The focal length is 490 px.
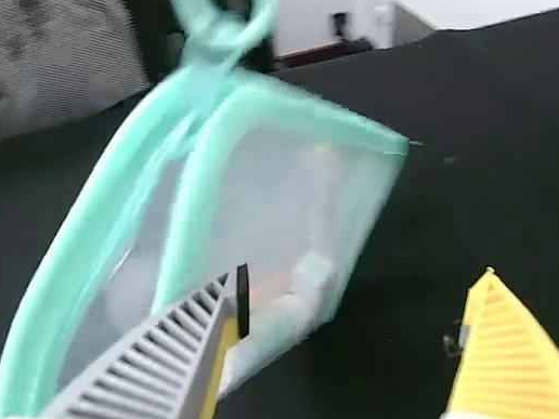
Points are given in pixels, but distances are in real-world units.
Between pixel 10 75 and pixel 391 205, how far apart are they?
1.445ft

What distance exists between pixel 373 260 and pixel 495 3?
3.340 ft

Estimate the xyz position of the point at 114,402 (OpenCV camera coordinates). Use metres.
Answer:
(-0.029, 0.034, 0.088)

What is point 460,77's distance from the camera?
48.7cm

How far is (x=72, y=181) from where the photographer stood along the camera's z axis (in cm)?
42.9

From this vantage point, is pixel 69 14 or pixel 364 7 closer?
pixel 69 14

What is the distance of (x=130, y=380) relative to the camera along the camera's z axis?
9.4cm

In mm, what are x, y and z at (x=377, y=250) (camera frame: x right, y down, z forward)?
(69, 29, 348)

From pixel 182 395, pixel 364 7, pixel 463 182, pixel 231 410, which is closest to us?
pixel 182 395

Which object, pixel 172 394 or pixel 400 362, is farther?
pixel 400 362

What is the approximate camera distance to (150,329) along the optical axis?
0.107 metres

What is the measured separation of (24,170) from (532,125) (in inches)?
17.78

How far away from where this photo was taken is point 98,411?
0.086 m

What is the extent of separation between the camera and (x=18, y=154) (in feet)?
1.525

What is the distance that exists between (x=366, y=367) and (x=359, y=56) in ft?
1.161

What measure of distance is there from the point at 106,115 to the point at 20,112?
0.155 metres

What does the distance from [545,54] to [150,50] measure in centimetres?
44.6

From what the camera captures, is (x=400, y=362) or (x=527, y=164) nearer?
(x=400, y=362)

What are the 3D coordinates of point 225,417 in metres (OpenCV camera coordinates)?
(-0.030, 0.115, 0.276)

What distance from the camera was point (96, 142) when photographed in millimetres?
466

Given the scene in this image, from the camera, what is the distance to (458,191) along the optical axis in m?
0.381

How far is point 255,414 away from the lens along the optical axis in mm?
276

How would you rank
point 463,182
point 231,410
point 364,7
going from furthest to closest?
point 364,7 → point 463,182 → point 231,410
